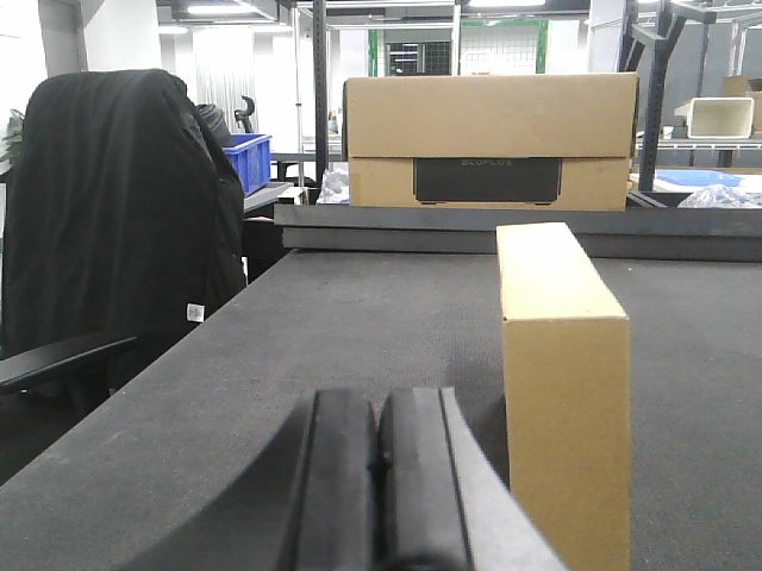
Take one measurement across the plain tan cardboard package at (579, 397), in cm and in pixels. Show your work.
Actual size ≈ 5.2 cm
Edges: (506, 400), (629, 395)
Size in the image = √((629 − 506)² + (400 − 395)²) = 123 px
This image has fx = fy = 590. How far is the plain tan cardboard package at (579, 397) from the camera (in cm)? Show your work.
Distance = focal length × actual size / size in the image = 590 × 5.2 / 123 = 24.9 cm
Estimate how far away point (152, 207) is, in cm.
105.5
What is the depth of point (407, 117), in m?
0.950
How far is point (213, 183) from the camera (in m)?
1.092
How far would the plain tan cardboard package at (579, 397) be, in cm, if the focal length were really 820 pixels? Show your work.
Distance = focal length × actual size / size in the image = 820 × 5.2 / 123 = 34.7 cm
